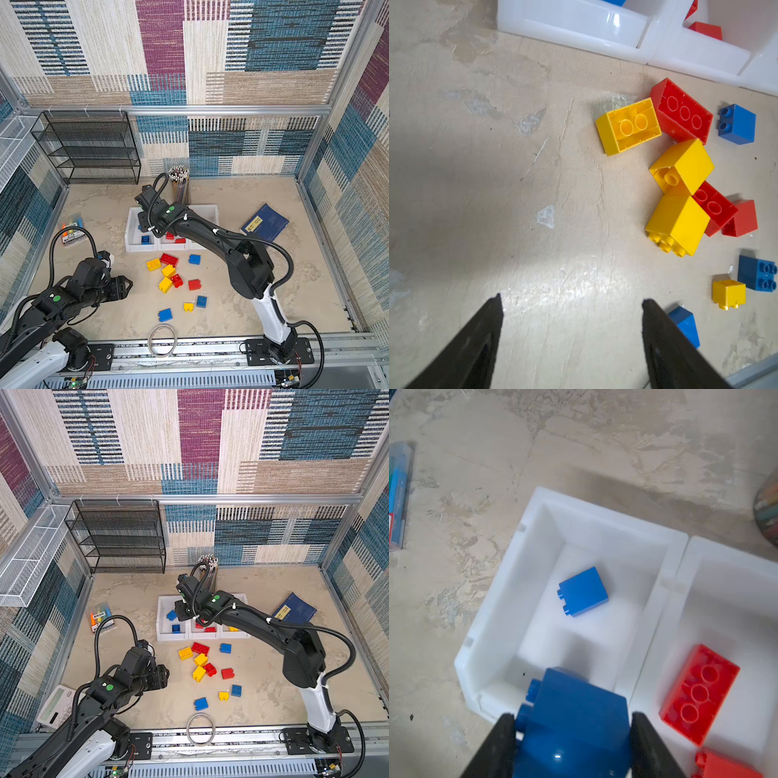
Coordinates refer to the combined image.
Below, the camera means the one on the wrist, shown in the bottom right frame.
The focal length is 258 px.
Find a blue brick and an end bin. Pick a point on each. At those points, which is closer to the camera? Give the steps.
Blue brick: pixel (575, 748), depth ≈ 8.3 cm
End bin: pixel (512, 598), depth ≈ 20.9 cm
Comparison: 8.3 < 20.9
Closer: blue brick
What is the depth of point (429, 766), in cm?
25.2
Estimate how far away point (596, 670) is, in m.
0.24
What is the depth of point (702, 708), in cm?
19.7
